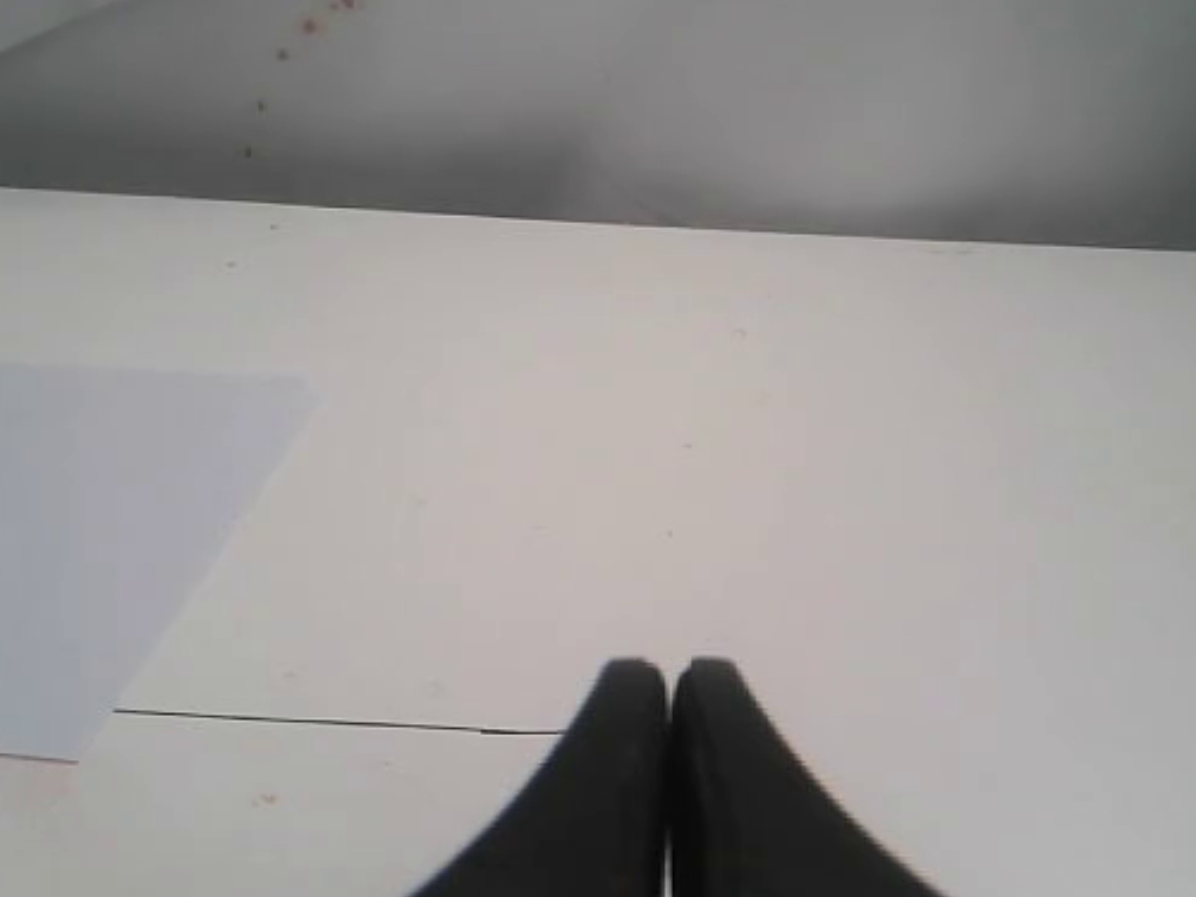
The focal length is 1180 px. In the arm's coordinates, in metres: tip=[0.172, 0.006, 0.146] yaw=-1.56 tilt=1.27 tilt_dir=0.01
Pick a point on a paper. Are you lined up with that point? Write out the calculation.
Paper: pixel (65, 501)
Where the gripper would land if lowered straight down: below the image
Offset right in the image: about -0.208 m
Offset up in the image: about 0.265 m
Image right, in the arm's axes = (cos(yaw), sin(yaw)) = (cos(-1.56), sin(-1.56)) = (0.011, -1.000)
Image up, in the arm's axes = (-sin(yaw), cos(yaw)) = (1.000, 0.011)
Move = offset right * image right + offset up * image up = -0.208 * (0.011, -1.000) + 0.265 * (1.000, 0.011) = (0.263, 0.211) m
Target = tip + move = (0.172, 0.006) + (0.263, 0.211) = (0.435, 0.217) m
Distance to move = sqrt(0.263^2 + 0.211^2) = 0.337 m
Lined up (within 0.02 m)? 0.337 >= 0.02, so no
